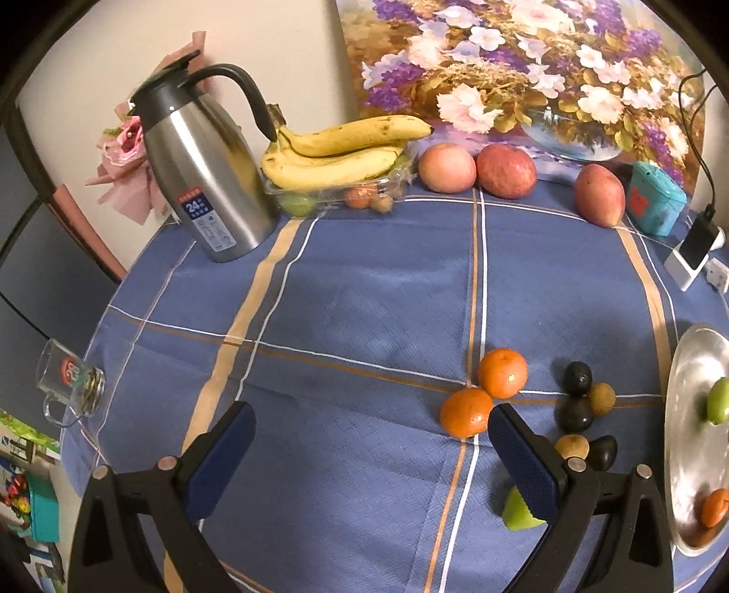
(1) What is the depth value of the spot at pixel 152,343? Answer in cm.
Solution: That's 29 cm.
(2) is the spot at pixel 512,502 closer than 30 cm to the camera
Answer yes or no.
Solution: Yes.
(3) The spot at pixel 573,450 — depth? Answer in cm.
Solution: 14 cm from the camera.
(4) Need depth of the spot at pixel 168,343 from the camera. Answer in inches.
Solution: I'd estimate 11 in.
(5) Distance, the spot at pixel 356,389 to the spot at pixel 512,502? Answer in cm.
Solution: ~14 cm
